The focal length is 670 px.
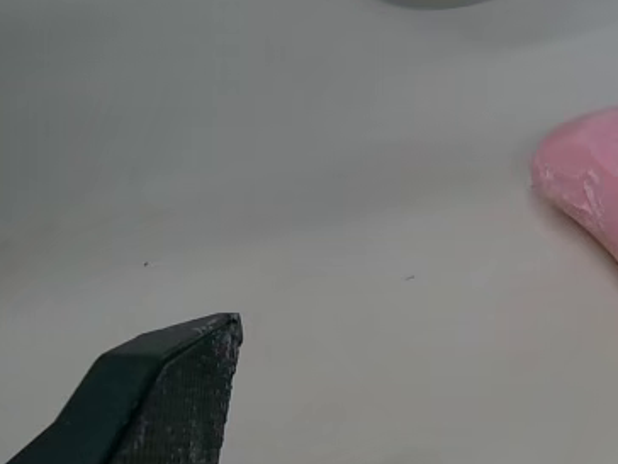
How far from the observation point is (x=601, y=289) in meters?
0.171

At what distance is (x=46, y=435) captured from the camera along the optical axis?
0.066 metres

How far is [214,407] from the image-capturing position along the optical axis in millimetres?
92

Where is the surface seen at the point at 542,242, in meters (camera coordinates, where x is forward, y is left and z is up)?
(0.185, -0.067, -0.003)

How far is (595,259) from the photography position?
178mm

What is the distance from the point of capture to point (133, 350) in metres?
0.081

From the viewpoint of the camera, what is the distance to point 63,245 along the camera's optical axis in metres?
0.216

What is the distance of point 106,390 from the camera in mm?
71

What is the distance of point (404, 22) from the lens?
281 mm

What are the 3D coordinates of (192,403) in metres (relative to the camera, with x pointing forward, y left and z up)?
(0.083, 0.014, -0.021)

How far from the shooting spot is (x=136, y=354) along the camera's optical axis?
0.258 ft

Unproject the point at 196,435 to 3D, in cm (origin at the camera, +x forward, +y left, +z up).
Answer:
(8.3, 1.4, -2.5)
